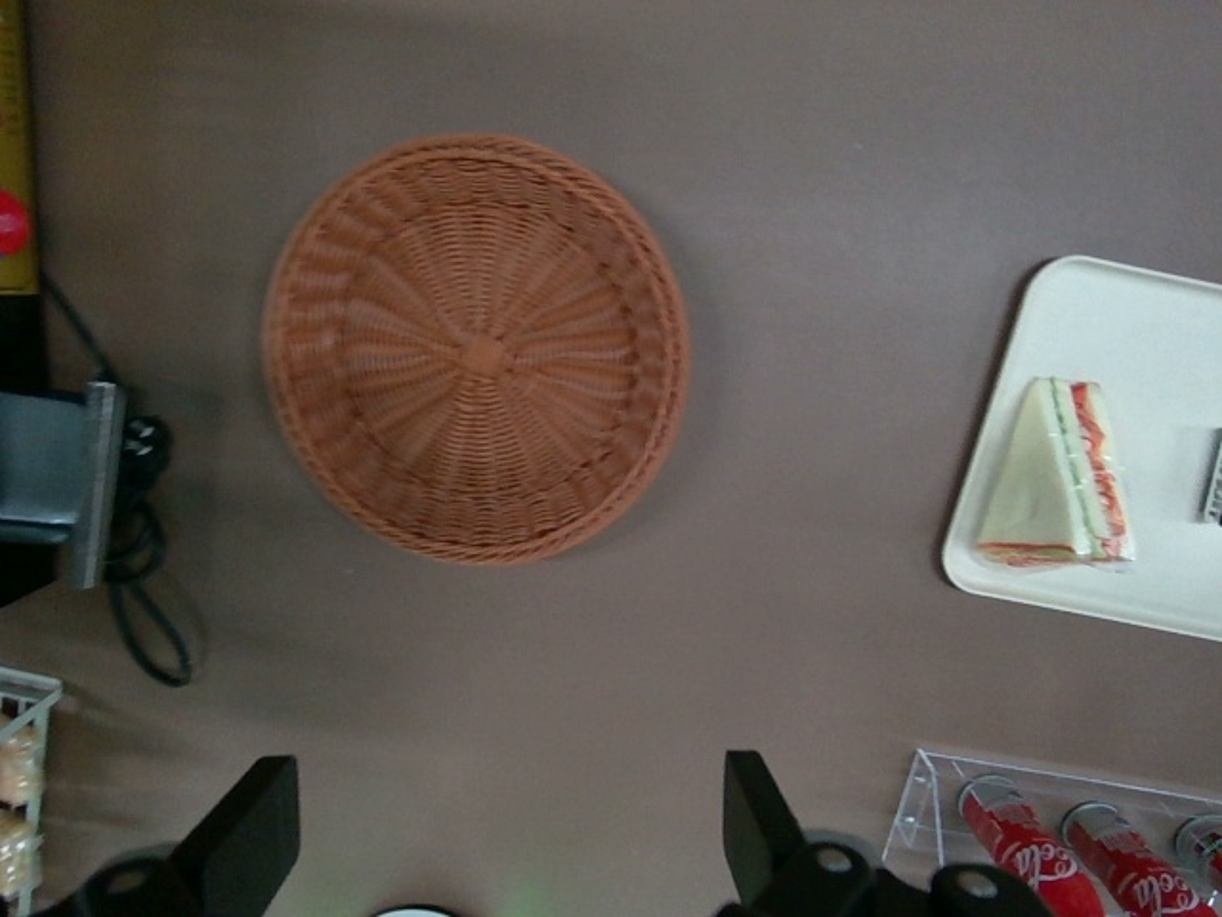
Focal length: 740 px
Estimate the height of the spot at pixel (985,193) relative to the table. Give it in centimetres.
approximately 0.0 centimetres
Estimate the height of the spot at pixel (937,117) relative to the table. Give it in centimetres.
approximately 0.0 centimetres
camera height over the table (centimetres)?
approximately 56.3 centimetres
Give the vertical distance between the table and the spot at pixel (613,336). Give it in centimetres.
approximately 1.6 centimetres
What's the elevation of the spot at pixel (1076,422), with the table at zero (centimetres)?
approximately 2.5 centimetres
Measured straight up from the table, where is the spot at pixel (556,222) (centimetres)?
approximately 2.5 centimetres
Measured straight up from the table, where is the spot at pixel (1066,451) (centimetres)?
approximately 4.3 centimetres
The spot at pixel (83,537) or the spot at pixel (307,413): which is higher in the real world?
the spot at pixel (83,537)
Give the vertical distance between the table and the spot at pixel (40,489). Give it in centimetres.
approximately 5.6 centimetres
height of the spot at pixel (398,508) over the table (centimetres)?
approximately 3.7 centimetres
